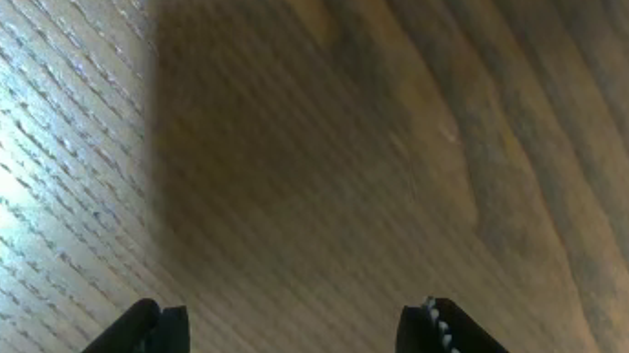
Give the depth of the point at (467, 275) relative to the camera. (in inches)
about 6.2 inches

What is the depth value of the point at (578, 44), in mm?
about 142 millimetres

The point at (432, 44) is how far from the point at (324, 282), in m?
about 0.062 metres

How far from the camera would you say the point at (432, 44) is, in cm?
about 13.3 centimetres

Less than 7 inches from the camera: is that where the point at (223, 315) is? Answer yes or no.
yes

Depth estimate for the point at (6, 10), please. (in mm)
about 108 millimetres

